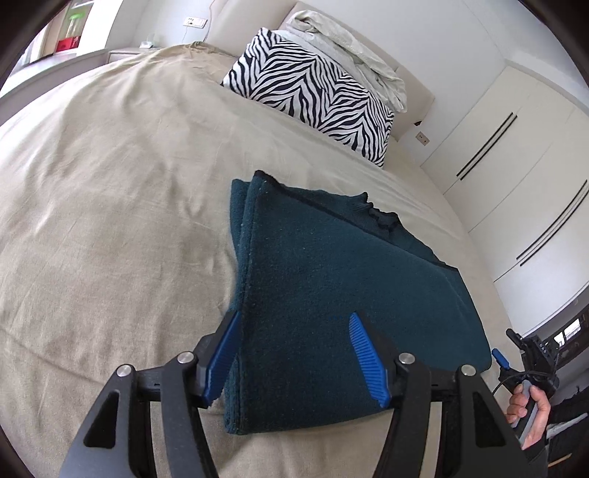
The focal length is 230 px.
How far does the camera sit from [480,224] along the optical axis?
1406mm

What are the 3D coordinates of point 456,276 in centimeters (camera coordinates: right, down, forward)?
(36.9, 5.3, 41.9)

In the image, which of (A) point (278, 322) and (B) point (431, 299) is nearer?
(A) point (278, 322)

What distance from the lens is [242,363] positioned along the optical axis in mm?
135

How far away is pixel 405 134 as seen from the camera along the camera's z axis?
1.809m

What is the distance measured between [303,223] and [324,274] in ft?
0.212

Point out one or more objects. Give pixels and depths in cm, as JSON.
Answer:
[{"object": "zebra-print pillow", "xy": [313, 96], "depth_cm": 55.4}, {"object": "dark teal garment", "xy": [331, 279], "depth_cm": 22.1}, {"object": "beige bed", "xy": [110, 191], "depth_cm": 15.1}]

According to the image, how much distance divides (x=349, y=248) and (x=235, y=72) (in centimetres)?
62.5

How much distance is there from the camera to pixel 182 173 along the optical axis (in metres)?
0.217

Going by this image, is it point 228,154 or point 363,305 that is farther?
point 228,154

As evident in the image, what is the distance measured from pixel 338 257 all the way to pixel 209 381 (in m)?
0.198

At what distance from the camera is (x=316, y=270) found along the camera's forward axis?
0.218 metres

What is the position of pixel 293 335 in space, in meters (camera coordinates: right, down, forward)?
(-0.001, 0.064, 0.168)

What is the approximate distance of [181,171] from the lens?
218 mm

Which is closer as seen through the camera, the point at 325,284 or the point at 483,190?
the point at 325,284

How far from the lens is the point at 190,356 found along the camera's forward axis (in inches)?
2.90

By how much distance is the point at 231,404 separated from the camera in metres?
0.115

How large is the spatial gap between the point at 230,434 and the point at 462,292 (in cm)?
49.2
